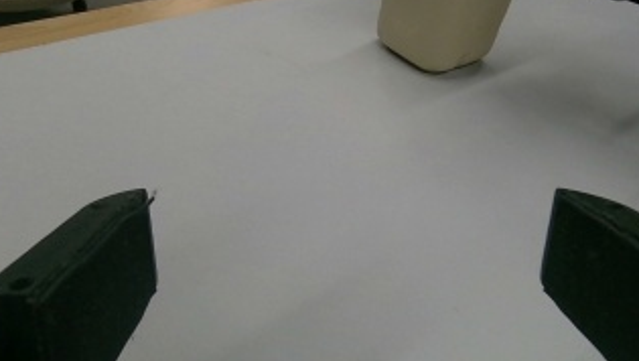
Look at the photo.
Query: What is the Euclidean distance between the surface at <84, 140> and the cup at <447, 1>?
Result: approx. 0.266 m
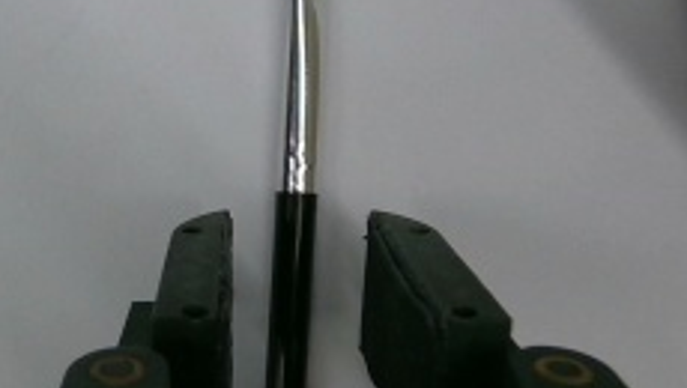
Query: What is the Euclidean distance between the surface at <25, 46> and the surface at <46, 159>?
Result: approx. 0.021 m
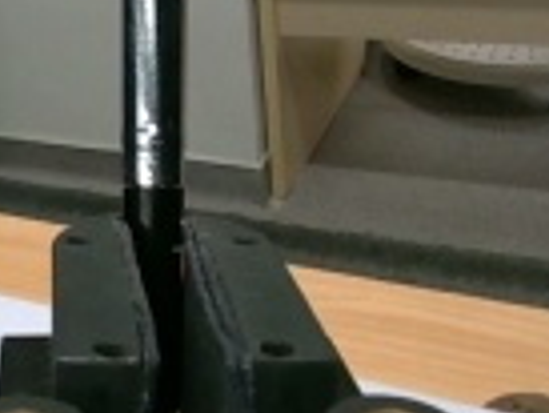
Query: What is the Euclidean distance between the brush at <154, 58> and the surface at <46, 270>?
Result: approx. 0.439 m
